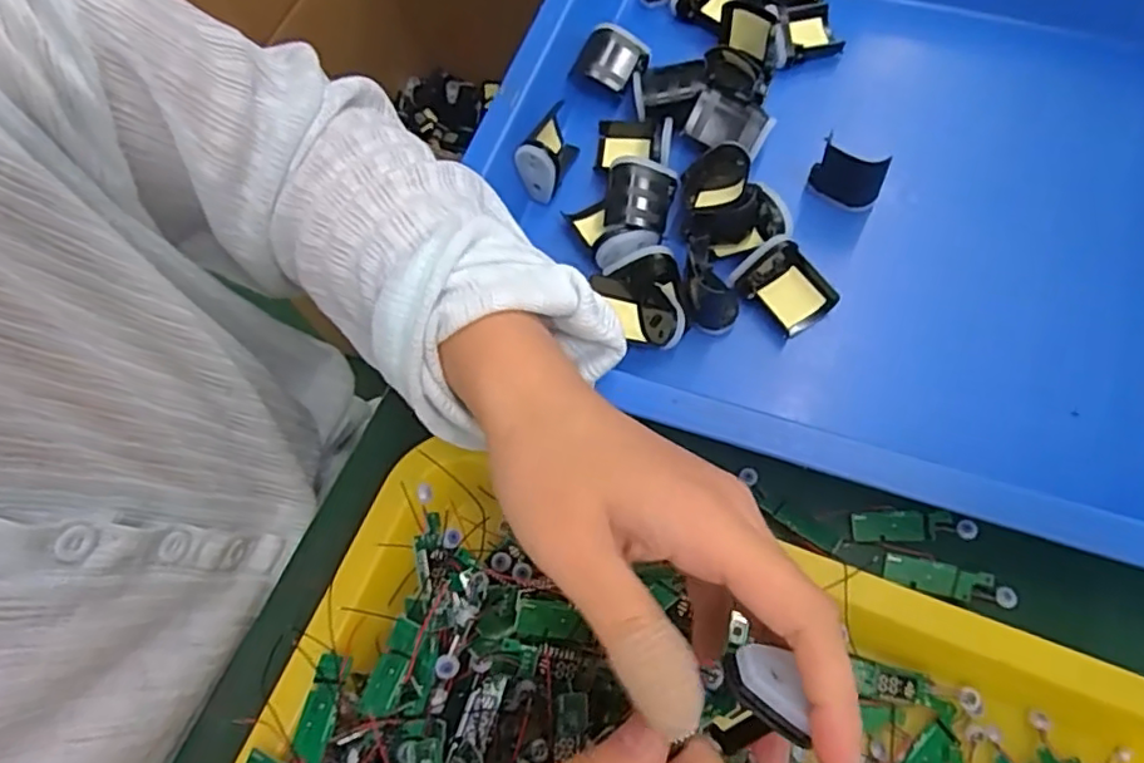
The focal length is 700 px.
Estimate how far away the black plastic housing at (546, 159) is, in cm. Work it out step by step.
Edges: (562, 102), (519, 178)
Actual span: about 4.6 cm
Apparent span = sqrt((562 - 519)^2 + (178 - 102)^2) = 87 px
Distance from the camera = focal length * actual span / apparent span = 700 * 4.6 / 87 = 37.0 cm
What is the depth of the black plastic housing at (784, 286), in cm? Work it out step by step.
Edges: (753, 250), (817, 321)
Actual span: about 4.7 cm
Apparent span = sqrt((817 - 753)^2 + (321 - 250)^2) = 96 px
Distance from the camera = focal length * actual span / apparent span = 700 * 4.7 / 96 = 34.3 cm
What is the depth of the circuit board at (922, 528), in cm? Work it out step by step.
Edges: (849, 526), (978, 526)
Actual span: about 5.6 cm
Apparent span = 978 - 849 = 129 px
Distance from the camera = focal length * actual span / apparent span = 700 * 5.6 / 129 = 30.4 cm
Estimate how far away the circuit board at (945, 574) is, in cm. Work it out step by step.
Edges: (882, 566), (992, 593)
Actual span: about 4.8 cm
Apparent span = sqrt((992 - 882)^2 + (593 - 566)^2) = 113 px
Distance from the camera = focal length * actual span / apparent span = 700 * 4.8 / 113 = 29.7 cm
